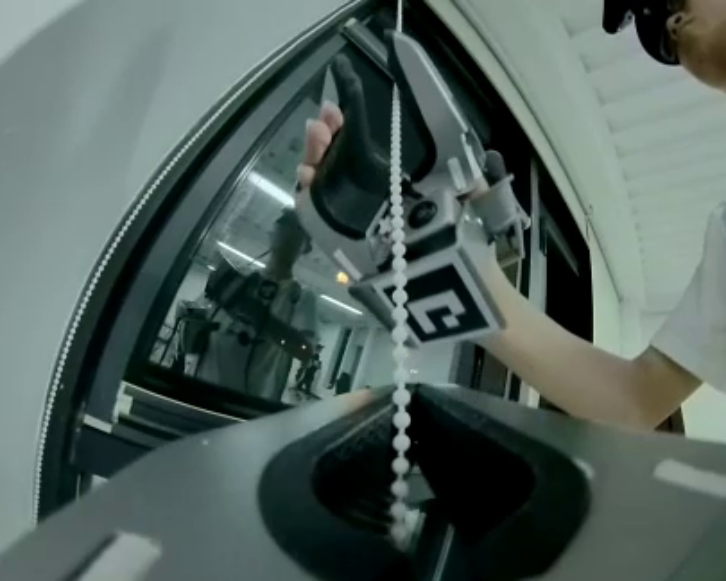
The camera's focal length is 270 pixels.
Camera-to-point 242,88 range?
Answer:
Depth: 295 millimetres.
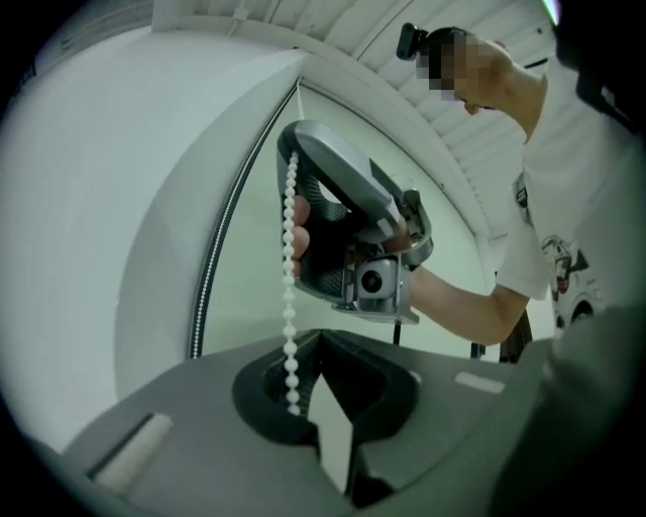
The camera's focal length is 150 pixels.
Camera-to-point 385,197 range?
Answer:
Depth: 103 millimetres.
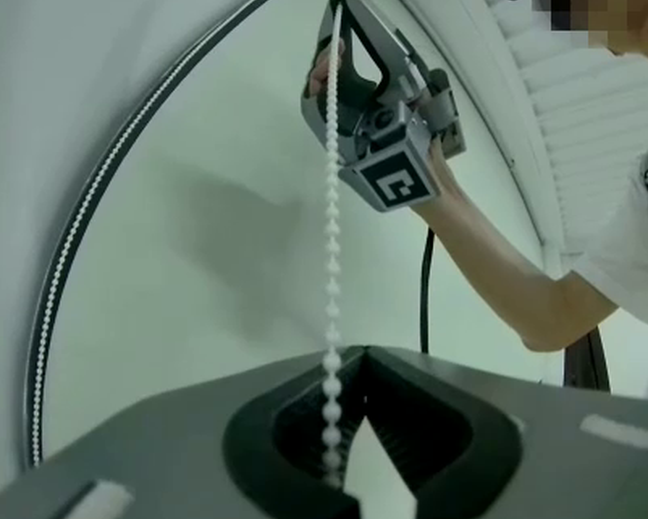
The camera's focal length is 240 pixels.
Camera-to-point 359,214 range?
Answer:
Depth: 419 millimetres.
